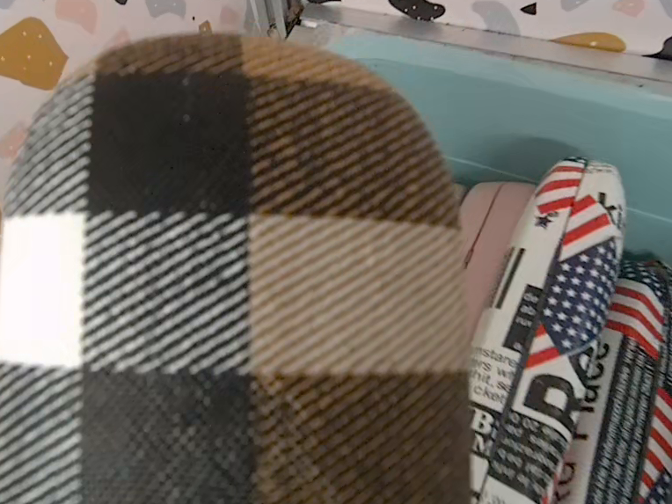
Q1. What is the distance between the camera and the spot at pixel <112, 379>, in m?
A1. About 0.058 m.

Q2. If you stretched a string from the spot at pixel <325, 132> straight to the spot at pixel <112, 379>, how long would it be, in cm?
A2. Close to 3.5 cm.

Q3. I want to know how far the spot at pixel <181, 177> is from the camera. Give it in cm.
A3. About 6.2 cm from the camera.

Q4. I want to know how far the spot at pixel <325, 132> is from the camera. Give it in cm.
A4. The spot at pixel <325, 132> sits about 6.8 cm away.

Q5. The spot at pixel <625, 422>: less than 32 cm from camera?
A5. yes

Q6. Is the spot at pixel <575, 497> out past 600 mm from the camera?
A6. no

